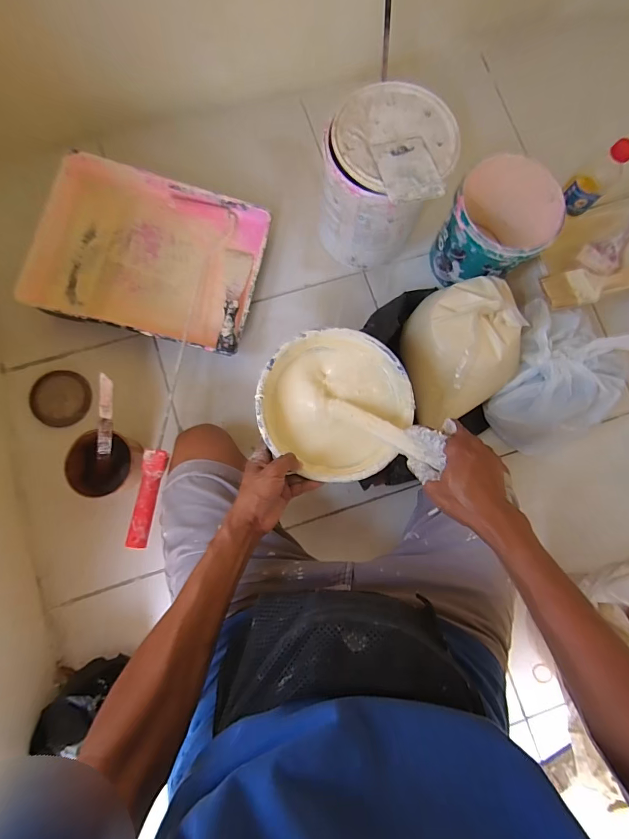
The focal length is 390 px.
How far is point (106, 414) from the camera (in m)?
0.573
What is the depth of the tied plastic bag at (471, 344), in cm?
62.4
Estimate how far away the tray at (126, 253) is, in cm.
68.3
